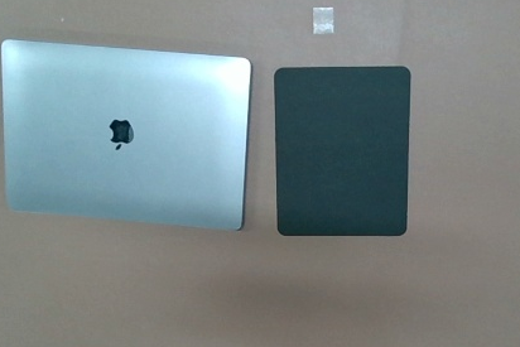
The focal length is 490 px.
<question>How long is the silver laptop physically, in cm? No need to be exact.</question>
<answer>Approximately 30 centimetres.</answer>
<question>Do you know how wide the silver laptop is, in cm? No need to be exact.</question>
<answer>Approximately 21 centimetres.</answer>
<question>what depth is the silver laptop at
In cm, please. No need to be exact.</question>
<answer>Approximately 60 centimetres.</answer>
